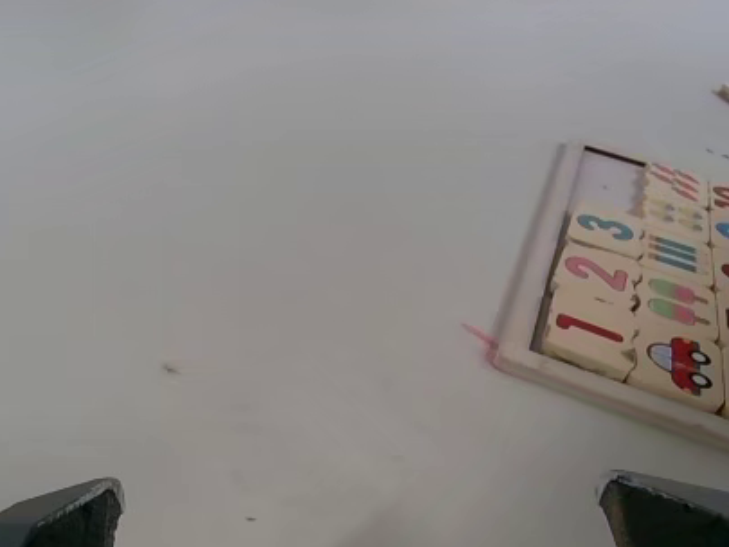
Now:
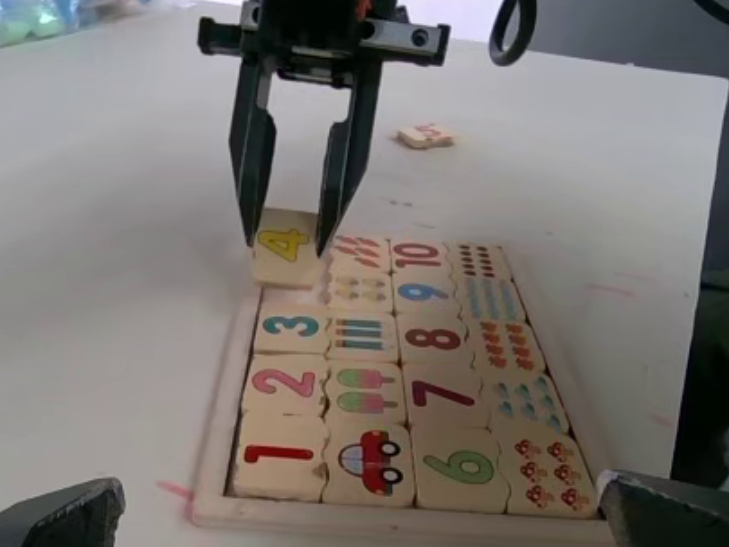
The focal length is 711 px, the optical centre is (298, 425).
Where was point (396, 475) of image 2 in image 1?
[706, 382]
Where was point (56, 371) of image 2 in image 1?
[375, 205]
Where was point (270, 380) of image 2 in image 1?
[583, 267]
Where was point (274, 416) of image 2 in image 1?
[585, 297]
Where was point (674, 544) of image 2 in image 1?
on the gripper
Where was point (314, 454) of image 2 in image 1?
[624, 339]
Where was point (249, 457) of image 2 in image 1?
[560, 323]
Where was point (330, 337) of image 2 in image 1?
[643, 247]
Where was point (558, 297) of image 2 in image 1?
out of view
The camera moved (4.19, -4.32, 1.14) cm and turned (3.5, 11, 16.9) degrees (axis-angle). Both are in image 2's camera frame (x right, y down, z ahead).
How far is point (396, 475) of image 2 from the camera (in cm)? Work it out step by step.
Same point in image 1: (706, 382)
Lens distortion: small
Corrected for the turn = (706, 382) rotated by (-3.5, -11, -16.9) degrees = (520, 339)
Shift in y = 339 − 475 = -136 px
Pixels from centre = 339 − 425 = -86 px
Depth = (focal length × move down − pixels from centre × move ahead) ÷ shift = (711 × (-4.32) − (-86) × 1.14) ÷ (-136) = (-3071.52 − (-98.04)) ÷ (-136) = -2973.48 ÷ (-136) = 21.9 cm
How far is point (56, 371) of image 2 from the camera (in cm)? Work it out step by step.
Same point in image 1: (375, 205)
Lens distortion: small
Corrected for the turn = (375, 205) rotated by (-3.5, -11, -16.9) degrees = (180, 257)
Shift in x = 180 − 56 = 124 px
Pixels from centre = 180 − 298 = -118 px
Depth = (focal length × move right − pixels from centre × move ahead) ÷ shift = (711 × 4.19 − (-118) × 1.14) ÷ 124 = (2979.09 − (-134.52)) ÷ 124 = 3113.61 ÷ 124 = 25.1 cm
